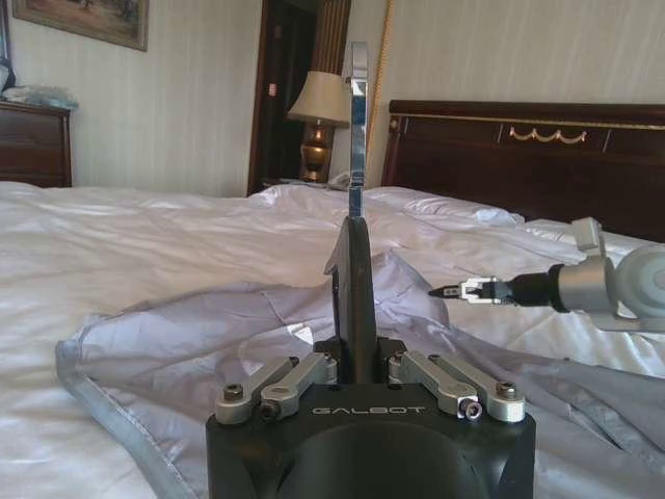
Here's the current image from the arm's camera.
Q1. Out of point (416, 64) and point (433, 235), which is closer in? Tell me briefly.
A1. Of point (433, 235) and point (416, 64), the one nearer the lens is point (433, 235).

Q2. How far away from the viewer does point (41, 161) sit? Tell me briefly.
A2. The range from the camera to point (41, 161) is 2.53 m.

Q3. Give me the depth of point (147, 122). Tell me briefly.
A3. Point (147, 122) has a depth from the camera of 3.33 m.

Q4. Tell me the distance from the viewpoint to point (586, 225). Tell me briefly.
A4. From the viewpoint of this photo, point (586, 225) is 0.53 m away.

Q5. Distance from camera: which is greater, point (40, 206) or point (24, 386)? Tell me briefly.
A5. Given point (40, 206) and point (24, 386), the farther one from the lens is point (40, 206).

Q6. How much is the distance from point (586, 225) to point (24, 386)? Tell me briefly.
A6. As the crow flies, point (586, 225) to point (24, 386) is 0.67 m.

